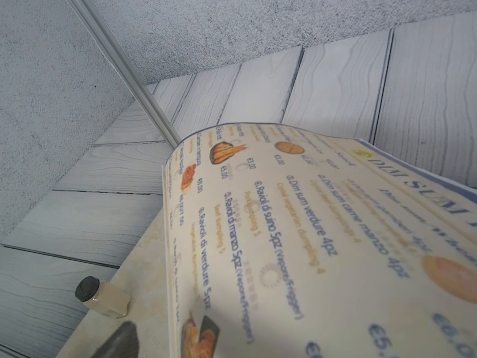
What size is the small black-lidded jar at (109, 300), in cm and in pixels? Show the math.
Physical span: about 10.3 cm
Endpoints: (78, 284), (128, 310)
Apparent span = sqrt((128 - 78)^2 + (310 - 284)^2) = 56 px
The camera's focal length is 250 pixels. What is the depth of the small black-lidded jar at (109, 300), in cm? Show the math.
Depth = focal length * physical span / apparent span = 250 * 10.3 / 56 = 46.0 cm
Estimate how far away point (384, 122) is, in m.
0.39
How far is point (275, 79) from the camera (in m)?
0.46
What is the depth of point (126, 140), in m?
0.64
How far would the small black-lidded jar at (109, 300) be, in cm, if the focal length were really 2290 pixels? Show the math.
Depth = focal length * physical span / apparent span = 2290 * 10.3 / 56 = 421.2 cm
